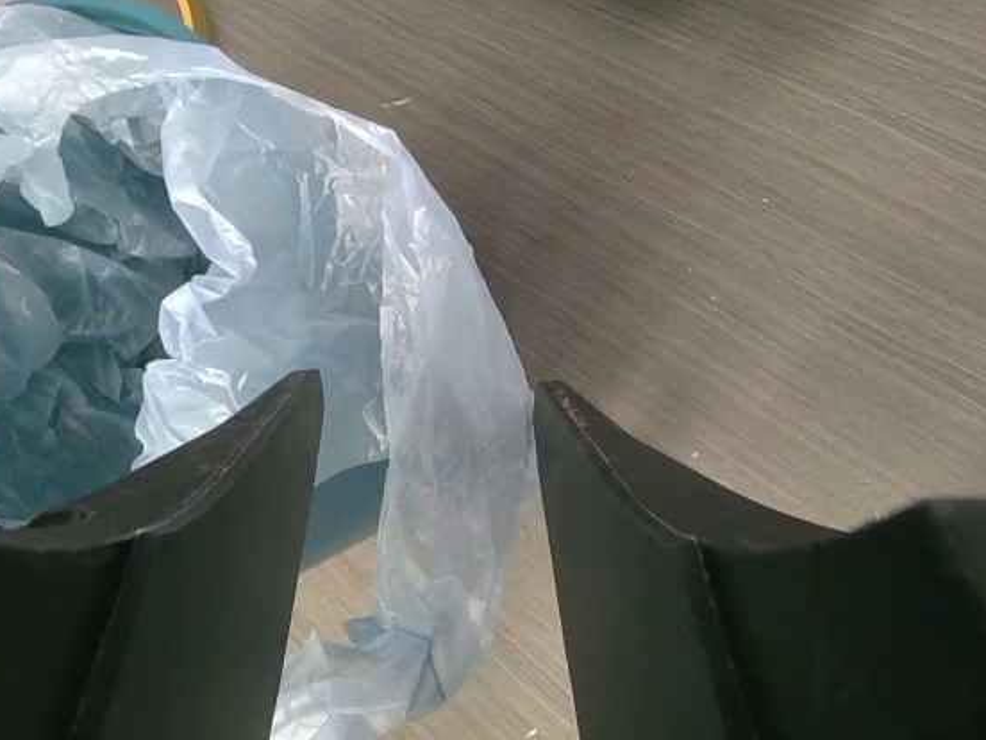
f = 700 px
side offset the trash bag at <59, 276>	left 17.6 centimeters
